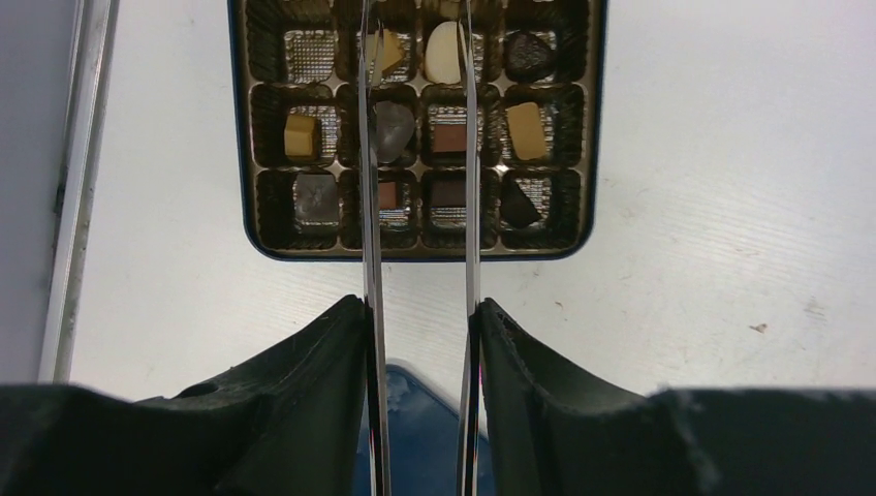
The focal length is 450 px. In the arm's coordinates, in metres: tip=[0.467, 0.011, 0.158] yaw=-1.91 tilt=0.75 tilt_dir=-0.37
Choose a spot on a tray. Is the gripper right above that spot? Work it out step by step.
Tray: pixel (293, 35)
Where the gripper would land: (423, 262)
Gap right in the picture ≈ -0.068 m
Gap up in the picture ≈ 0.118 m
Picture right, in the arm's axes = (cos(yaw), sin(yaw)) = (cos(-1.91), sin(-1.91)) = (-0.333, -0.943)
Picture up, in the arm's axes = (-sin(yaw), cos(yaw)) = (0.943, -0.333)
Move = gap right * picture right + gap up * picture up = -0.068 * (-0.333, -0.943) + 0.118 * (0.943, -0.333) = (0.134, 0.025) m
Target = tip + move = (0.467, 0.011) + (0.134, 0.025) = (0.601, 0.036) m
Length of the move = sqrt(0.134^2 + 0.025^2) = 0.136 m
Lined up (within 0.02 m)? 0.136 >= 0.02, so no
